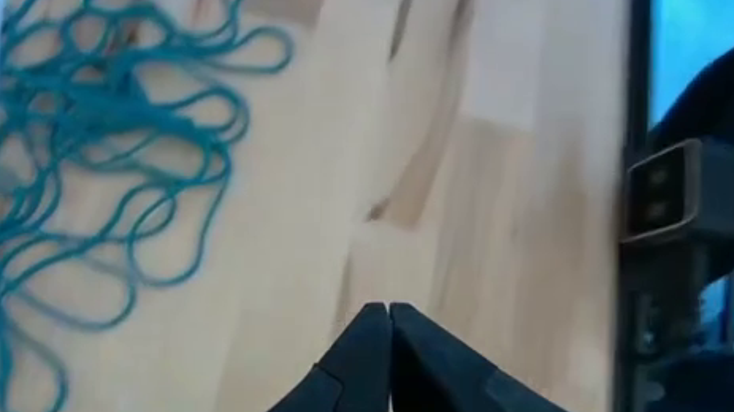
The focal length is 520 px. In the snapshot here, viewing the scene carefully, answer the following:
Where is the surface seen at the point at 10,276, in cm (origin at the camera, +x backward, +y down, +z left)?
(-21.5, 3.1, 16.0)

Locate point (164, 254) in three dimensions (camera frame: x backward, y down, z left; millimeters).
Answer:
(-234, 23, 96)

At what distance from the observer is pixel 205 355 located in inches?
8.82

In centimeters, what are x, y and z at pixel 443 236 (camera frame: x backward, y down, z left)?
(-26.7, 1.6, -3.8)

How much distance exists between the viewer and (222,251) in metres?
0.24

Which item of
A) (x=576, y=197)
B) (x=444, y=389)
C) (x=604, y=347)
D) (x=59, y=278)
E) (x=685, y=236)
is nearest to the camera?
(x=444, y=389)

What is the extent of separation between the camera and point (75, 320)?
216mm

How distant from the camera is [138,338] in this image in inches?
8.67

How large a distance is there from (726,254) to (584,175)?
3.03 inches

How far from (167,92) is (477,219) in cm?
17.4

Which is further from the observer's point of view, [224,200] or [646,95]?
[646,95]

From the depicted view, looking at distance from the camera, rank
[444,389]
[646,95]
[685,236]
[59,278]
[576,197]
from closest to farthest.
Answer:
1. [444,389]
2. [59,278]
3. [685,236]
4. [576,197]
5. [646,95]

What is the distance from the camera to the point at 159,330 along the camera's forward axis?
223 mm

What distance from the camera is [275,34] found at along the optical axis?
0.28 m

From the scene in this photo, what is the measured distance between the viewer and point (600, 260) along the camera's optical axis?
28.1 cm

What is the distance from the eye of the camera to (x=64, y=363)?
0.21 m

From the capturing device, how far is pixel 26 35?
0.26 m

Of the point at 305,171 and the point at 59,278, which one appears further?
the point at 305,171

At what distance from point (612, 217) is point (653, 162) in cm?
3.6

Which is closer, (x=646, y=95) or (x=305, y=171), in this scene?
(x=305, y=171)

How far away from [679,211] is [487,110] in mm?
107

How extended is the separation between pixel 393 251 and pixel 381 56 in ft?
0.37

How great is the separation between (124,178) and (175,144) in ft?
0.10
